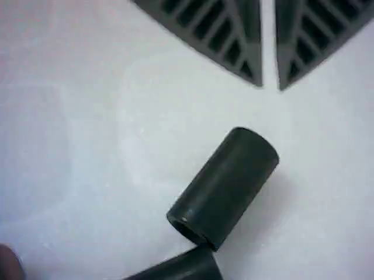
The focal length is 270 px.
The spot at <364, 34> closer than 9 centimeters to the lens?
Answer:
no
